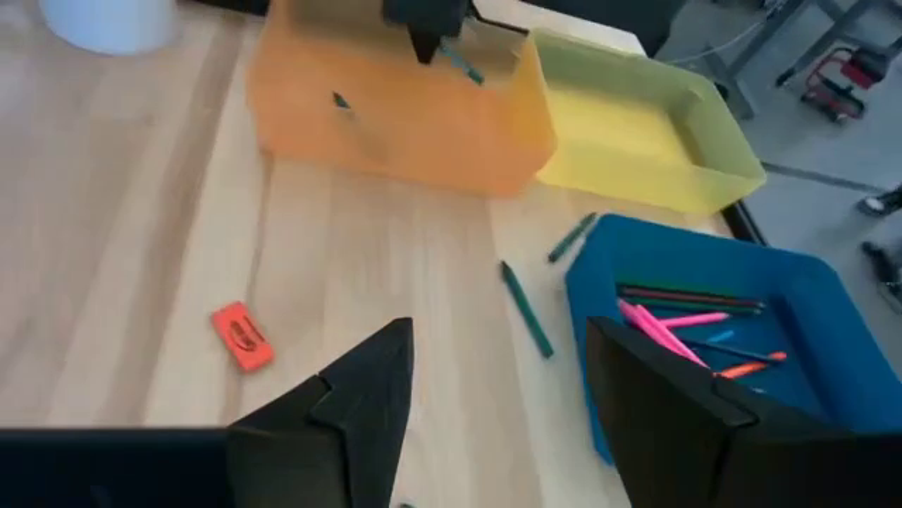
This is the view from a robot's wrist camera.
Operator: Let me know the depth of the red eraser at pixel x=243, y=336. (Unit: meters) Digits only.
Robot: 0.285
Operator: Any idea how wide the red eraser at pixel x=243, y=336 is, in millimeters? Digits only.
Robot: 20
